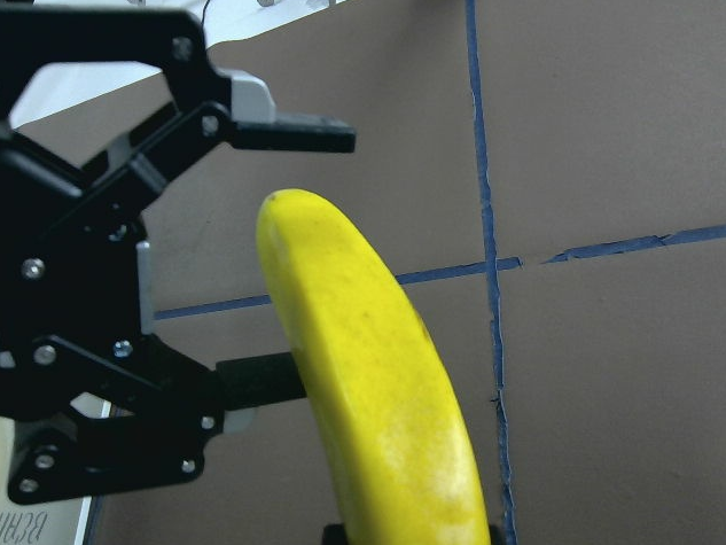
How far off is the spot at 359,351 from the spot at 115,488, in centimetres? 8.7 cm
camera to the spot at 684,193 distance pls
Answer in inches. 15.9 in
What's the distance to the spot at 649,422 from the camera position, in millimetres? 353 mm
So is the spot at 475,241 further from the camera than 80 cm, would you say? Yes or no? no
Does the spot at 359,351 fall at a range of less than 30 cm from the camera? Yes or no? yes
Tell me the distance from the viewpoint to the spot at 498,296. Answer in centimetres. 43.2 cm
